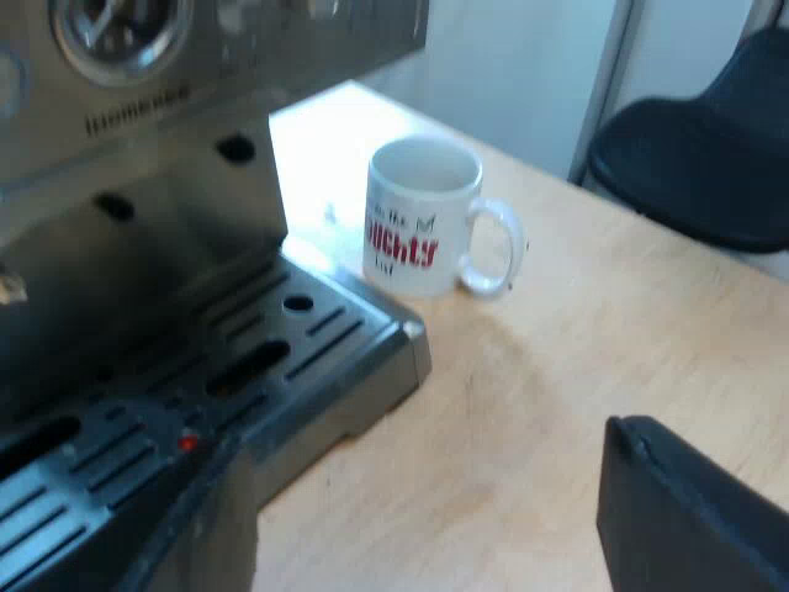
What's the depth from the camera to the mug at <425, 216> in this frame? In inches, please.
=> 20 in.
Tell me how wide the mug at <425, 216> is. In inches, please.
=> 4 in.
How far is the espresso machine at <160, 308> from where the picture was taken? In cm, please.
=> 44 cm.
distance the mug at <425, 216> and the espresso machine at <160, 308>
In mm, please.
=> 179 mm.
